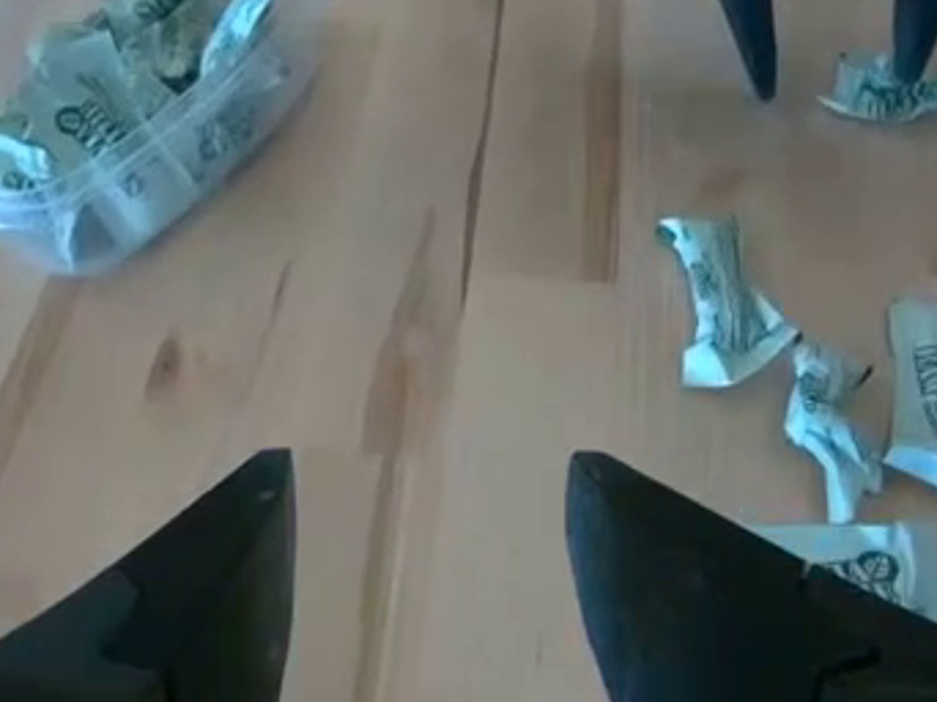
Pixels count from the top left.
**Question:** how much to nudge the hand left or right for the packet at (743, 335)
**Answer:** right: 0.094 m

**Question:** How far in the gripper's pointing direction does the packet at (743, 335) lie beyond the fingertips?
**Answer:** 0.127 m

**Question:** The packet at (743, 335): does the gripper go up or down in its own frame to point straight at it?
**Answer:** down

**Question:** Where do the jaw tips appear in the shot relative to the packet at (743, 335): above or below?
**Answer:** below

